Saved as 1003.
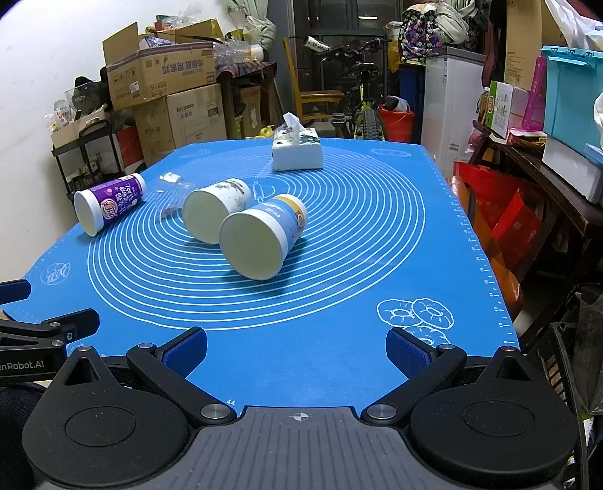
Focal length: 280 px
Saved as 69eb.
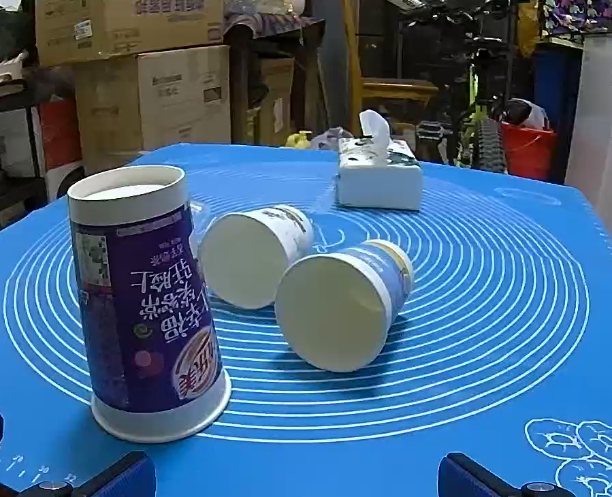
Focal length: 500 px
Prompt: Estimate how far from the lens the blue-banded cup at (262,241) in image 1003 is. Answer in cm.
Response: ~25.2 cm

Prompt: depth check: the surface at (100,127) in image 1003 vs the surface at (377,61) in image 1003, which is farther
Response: the surface at (377,61) in image 1003

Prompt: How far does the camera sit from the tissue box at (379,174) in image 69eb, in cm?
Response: ~55.1 cm

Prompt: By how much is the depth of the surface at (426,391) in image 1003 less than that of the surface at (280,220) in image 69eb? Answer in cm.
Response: 30.9 cm

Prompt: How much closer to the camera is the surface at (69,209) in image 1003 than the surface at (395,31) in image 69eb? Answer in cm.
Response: 199.1 cm

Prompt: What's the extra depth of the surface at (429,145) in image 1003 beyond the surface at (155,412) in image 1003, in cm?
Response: ~154.1 cm

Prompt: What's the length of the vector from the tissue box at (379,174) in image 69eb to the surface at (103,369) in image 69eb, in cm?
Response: ~39.1 cm

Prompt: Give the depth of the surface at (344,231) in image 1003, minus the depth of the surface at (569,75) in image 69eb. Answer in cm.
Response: -164.8 cm

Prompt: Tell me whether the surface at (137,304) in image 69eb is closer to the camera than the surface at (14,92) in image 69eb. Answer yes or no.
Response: yes

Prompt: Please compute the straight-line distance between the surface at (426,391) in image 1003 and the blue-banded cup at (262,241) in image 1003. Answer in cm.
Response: ~20.7 cm

